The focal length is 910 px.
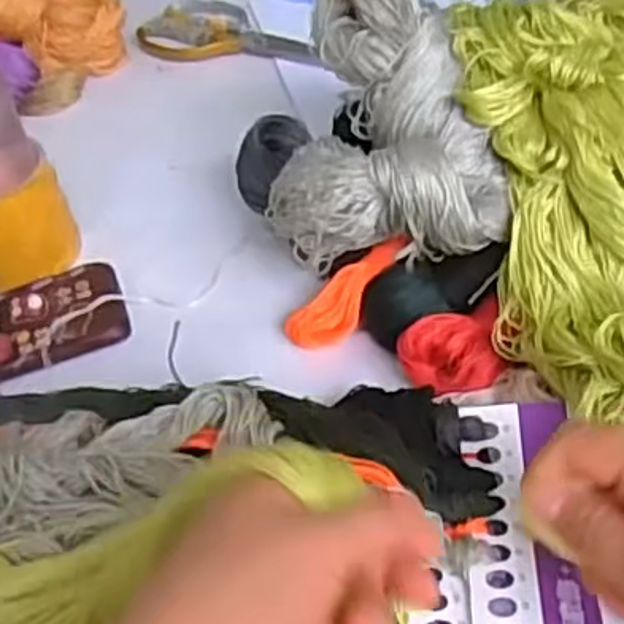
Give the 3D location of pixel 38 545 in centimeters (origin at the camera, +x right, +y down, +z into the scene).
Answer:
(-11.7, 10.1, 40.6)

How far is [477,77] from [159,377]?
26.7 centimetres

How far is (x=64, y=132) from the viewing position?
78.5cm

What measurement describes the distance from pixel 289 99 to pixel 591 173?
36.6 centimetres

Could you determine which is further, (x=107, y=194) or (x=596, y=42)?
(x=107, y=194)

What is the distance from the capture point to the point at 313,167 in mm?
518

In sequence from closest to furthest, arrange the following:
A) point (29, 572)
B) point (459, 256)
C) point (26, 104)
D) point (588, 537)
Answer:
point (588, 537), point (29, 572), point (459, 256), point (26, 104)

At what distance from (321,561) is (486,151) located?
0.289 m

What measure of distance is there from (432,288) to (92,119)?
39.0 cm

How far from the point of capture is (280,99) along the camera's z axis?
31.09 inches

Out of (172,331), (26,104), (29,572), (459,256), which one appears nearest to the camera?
(29,572)

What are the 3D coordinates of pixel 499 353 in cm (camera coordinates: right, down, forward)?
(10.6, 2.3, 51.2)

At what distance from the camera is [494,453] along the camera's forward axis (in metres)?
0.442

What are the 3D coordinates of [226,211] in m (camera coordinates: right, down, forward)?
(-0.063, -0.075, 0.690)

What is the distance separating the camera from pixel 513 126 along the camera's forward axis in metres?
0.517

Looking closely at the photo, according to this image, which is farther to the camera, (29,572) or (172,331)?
(172,331)

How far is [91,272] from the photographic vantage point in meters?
0.644

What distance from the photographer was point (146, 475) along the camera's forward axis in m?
0.430

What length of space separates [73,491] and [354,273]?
0.220 meters

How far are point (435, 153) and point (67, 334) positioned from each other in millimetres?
266

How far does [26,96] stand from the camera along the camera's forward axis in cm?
81.1

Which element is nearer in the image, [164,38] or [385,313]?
[385,313]

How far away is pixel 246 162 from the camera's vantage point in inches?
24.64
